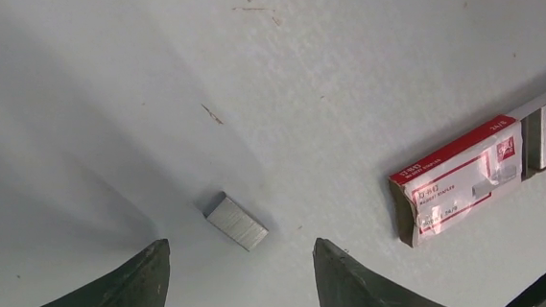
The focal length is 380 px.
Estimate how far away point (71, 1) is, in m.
0.107
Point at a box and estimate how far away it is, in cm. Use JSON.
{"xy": [446, 186], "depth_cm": 18.3}
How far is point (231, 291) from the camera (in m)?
0.173
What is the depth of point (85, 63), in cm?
11.5
